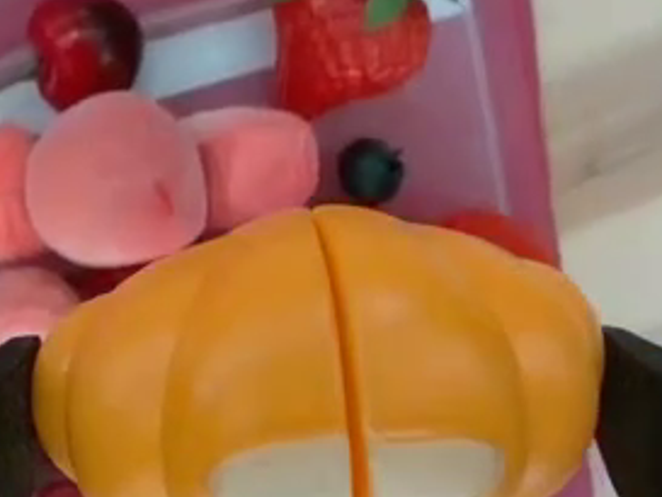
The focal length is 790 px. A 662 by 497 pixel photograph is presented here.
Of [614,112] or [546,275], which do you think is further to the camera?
[614,112]

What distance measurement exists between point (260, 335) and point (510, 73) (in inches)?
4.97

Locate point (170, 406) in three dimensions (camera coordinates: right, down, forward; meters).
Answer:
(-0.018, 0.017, 0.086)

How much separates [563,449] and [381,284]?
3.1 cm

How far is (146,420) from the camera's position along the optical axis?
0.283ft

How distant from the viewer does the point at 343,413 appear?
0.277 feet

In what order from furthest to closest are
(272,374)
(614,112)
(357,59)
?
(614,112) > (357,59) > (272,374)

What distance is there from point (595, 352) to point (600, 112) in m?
0.12

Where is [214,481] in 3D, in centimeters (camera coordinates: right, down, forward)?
(-1.3, 2.5, 8.4)

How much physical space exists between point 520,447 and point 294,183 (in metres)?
0.08

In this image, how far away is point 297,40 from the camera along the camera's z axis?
0.15m

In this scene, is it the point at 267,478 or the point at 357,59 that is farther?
the point at 357,59

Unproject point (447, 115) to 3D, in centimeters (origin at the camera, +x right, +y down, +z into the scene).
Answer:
(2.7, -3.1, 18.7)

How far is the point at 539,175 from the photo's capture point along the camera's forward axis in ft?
0.65

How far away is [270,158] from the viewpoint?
0.15 meters

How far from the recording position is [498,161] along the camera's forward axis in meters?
0.19

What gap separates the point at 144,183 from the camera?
13.6cm

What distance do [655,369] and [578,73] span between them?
0.387 ft

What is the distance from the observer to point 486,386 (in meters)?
0.09

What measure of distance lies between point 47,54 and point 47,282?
0.04 metres

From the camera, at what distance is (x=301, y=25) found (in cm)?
15.2

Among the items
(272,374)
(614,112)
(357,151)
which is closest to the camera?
(272,374)

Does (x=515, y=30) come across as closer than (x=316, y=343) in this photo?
No
